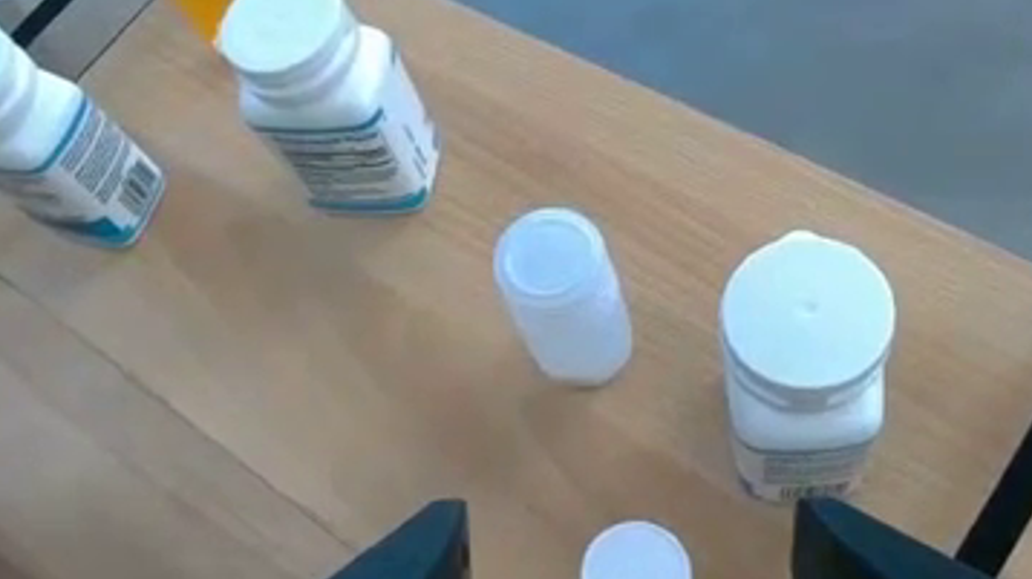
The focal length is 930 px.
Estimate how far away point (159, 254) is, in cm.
35.4
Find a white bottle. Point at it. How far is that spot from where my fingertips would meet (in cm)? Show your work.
Where the fingertips would meet: pixel (651, 536), depth ≈ 10.9 cm
White bottle: pixel (330, 102), depth ≈ 28.8 cm
Ahead = object depth - fingertip depth = 28.8 - 10.9 = 17.9 cm
Right of the fingertips ≈ -8.2 cm
Down from the fingertips ≈ -10.4 cm
Distance = sqrt(ahead^2 + right^2 + down^2) = sqrt(17.9^2 + (-8.2)^2 + (-10.4)^2) = 22.3 cm
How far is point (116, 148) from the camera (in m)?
0.34
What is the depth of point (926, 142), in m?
1.43
